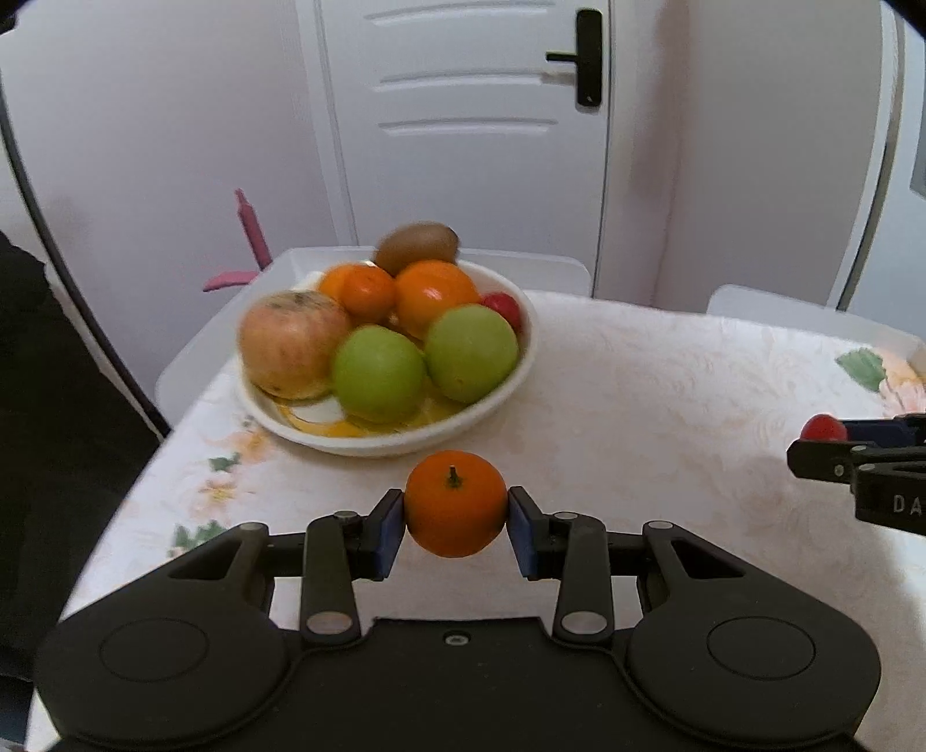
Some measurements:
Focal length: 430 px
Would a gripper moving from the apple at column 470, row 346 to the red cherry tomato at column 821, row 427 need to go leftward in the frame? no
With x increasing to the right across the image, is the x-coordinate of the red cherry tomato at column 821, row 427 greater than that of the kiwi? yes
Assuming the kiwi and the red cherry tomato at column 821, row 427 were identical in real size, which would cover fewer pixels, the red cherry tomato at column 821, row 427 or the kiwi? the kiwi
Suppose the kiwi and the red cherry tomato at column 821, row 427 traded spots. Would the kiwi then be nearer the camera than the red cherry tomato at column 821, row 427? yes
